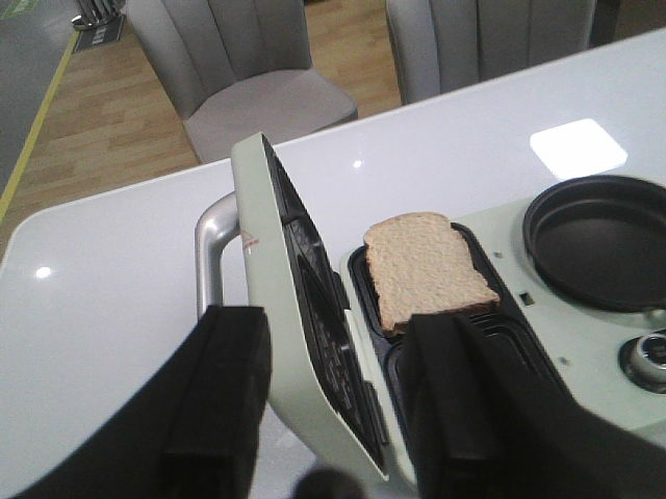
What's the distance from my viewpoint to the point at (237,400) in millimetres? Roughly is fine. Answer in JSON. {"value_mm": 83}
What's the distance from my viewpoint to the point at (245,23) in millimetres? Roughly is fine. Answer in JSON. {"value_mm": 1517}
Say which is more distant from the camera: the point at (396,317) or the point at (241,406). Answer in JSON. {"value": "point at (396,317)"}
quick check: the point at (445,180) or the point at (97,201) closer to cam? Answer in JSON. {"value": "point at (445,180)"}
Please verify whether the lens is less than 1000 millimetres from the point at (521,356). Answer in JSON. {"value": true}
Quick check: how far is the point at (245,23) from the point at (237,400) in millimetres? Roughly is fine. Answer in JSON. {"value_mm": 1586}
